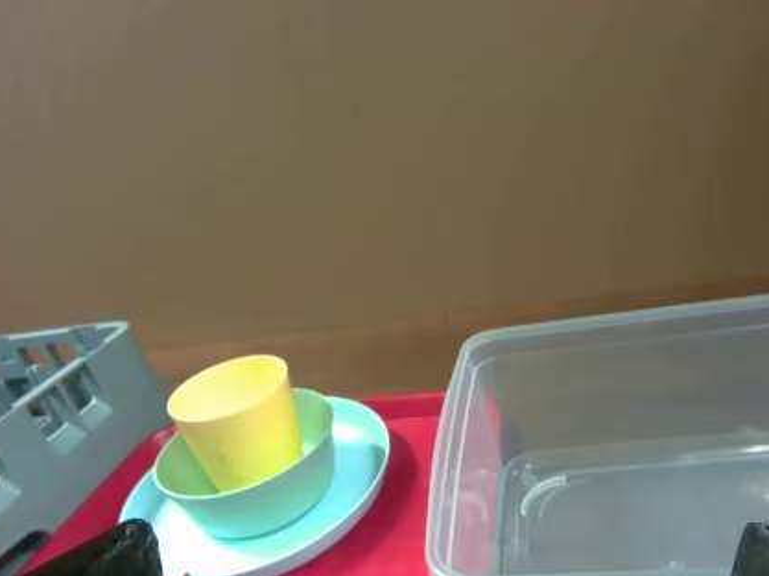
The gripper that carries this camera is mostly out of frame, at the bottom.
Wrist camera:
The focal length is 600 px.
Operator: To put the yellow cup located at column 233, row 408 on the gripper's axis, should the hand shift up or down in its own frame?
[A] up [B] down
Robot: [B] down
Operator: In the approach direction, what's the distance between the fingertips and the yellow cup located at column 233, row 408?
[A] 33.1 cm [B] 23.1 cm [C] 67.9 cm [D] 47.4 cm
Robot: [B] 23.1 cm
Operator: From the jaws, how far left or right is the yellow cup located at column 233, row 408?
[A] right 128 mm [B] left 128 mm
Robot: [B] left 128 mm
